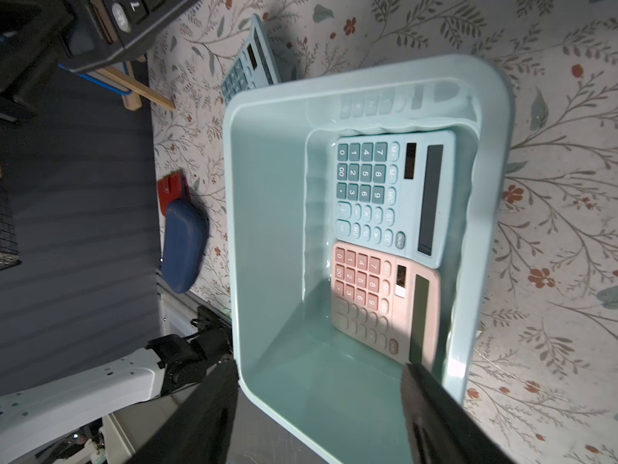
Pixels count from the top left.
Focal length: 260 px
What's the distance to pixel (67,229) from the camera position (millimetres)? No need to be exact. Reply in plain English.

Estimated at 563 millimetres.

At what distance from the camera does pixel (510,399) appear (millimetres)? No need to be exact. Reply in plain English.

It's roughly 264 millimetres from the lens.

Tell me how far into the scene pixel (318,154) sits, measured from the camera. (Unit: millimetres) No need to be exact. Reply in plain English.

I'd estimate 316 millimetres.

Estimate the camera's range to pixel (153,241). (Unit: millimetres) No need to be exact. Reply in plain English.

705 millimetres, roughly.

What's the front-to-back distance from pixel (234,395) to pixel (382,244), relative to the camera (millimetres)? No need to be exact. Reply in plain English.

Pixel (382,244) is farther by 205 millimetres.

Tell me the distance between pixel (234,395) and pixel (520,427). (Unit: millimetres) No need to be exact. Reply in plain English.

Roughly 331 millimetres in a straight line.

